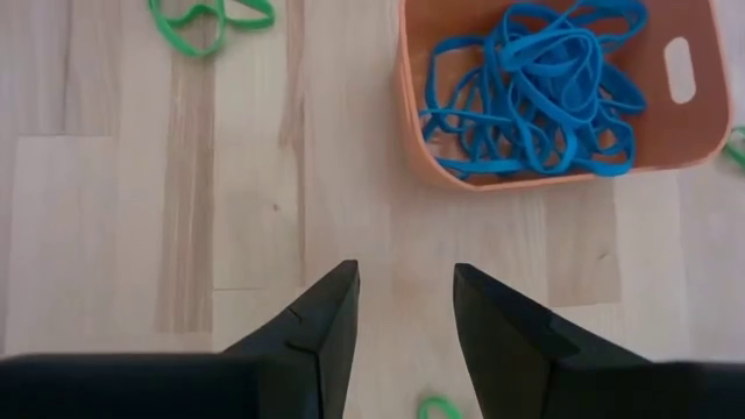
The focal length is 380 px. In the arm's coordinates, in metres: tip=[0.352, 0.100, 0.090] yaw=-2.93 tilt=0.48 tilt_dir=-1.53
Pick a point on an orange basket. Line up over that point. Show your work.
Orange basket: pixel (681, 127)
Going straight down, the gripper lands at: (377, 265)
Gap right in the picture: about 0.153 m
Gap up in the picture: about 0.073 m
Picture right, in the arm's axes = (cos(yaw), sin(yaw)) = (cos(-2.93), sin(-2.93)) = (-0.978, -0.210)
Picture up, in the arm's axes = (-sin(yaw), cos(yaw)) = (0.210, -0.978)
Move = gap right * picture right + gap up * picture up = 0.153 * (-0.978, -0.210) + 0.073 * (0.210, -0.978) = (-0.134, -0.104) m
New position = tip + move = (0.352, 0.100) + (-0.134, -0.104) = (0.218, -0.004) m
Length of the move = sqrt((-0.134)^2 + (-0.104)^2) = 0.170 m
Already lined up (within 0.02 m)? 0.170 >= 0.02, so no
